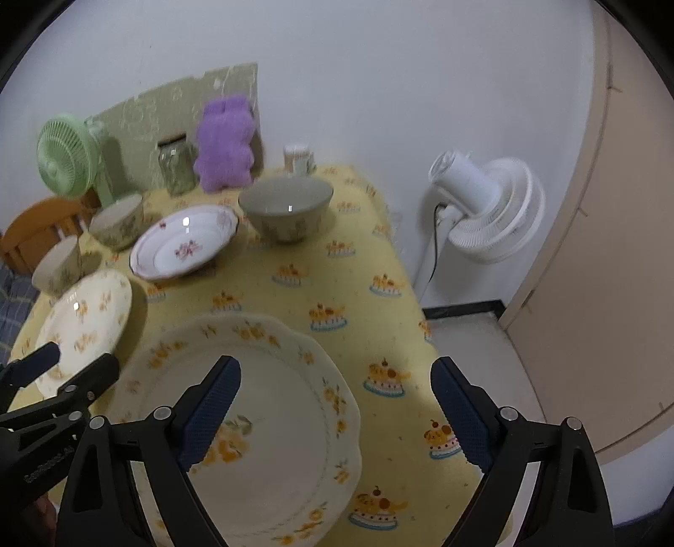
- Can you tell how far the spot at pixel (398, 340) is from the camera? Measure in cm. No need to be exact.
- About 24 cm.
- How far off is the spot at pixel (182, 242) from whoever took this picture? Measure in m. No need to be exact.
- About 0.35 m.
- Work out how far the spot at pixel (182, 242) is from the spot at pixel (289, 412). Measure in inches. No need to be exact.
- About 12 in.
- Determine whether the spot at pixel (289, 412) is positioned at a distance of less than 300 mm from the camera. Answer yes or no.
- Yes.
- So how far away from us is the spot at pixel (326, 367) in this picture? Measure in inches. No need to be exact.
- About 7 in.
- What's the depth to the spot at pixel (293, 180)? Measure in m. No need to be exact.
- About 0.36 m.
